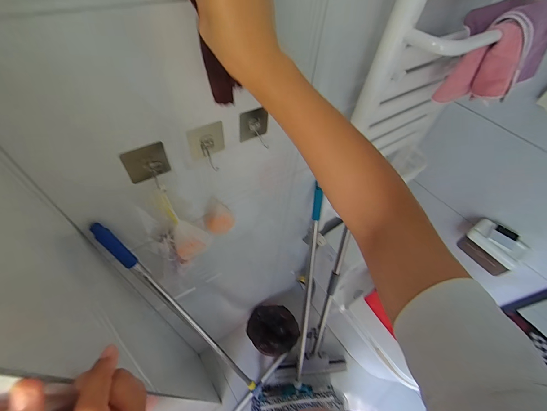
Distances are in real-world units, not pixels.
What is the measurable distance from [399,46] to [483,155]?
0.89 meters

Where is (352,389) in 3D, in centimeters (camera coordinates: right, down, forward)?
(44.6, 103.3, 145.4)

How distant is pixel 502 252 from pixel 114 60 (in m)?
1.35

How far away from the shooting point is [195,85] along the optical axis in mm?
392

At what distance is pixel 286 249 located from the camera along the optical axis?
5.180 feet

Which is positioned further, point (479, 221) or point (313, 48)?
point (479, 221)

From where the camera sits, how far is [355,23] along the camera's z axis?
543 mm

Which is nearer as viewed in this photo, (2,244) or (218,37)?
(218,37)

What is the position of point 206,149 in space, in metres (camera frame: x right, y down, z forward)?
(-0.120, -0.099, 0.462)

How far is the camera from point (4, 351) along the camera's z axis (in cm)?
48.4

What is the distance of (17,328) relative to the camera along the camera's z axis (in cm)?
51.1

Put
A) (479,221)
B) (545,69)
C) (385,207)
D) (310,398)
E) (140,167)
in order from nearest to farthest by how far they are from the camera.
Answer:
1. (385,207)
2. (140,167)
3. (545,69)
4. (479,221)
5. (310,398)

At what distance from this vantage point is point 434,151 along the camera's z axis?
139.4 centimetres

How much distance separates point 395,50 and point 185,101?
1.305ft

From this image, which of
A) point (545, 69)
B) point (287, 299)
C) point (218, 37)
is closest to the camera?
point (218, 37)

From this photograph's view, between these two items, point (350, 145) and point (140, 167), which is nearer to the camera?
point (350, 145)

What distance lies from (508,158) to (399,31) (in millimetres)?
848

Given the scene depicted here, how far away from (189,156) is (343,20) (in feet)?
1.49

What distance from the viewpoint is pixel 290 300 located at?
1.62 metres

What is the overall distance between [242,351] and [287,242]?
2.171ft

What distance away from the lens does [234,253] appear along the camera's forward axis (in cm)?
155.5

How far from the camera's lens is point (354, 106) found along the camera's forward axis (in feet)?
1.99

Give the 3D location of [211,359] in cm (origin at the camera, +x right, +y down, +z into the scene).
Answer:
(-33.7, 84.1, 140.7)
